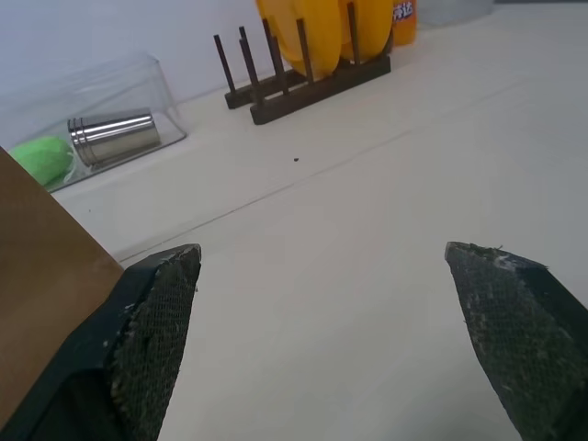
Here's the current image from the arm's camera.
### From where this photo was taken, how far away is pixel (47, 228)? (in meters) Leave out the unit.
0.176

### Tell me the distance from the viewpoint to pixel (90, 166). (in meters) Leave out the unit.
0.403

### How far do you reckon pixel (153, 262) is from pixel (90, 166)? (in meters) Leave out the unit.
0.382

### What is the depth value of pixel (135, 363)? (in meters) Leave out the unit.
0.063

### Tell me how much more distant pixel (72, 110) is than pixel (153, 262). (in meters) Leave out the unit.
0.419

### Depth of pixel (350, 47) from the viewer? (in meters) Leave out the unit.
0.437

### If you measured straight from pixel (72, 110) to pixel (47, 228) with a ruler, what would you get? (in meters) Leave out the unit.
0.406

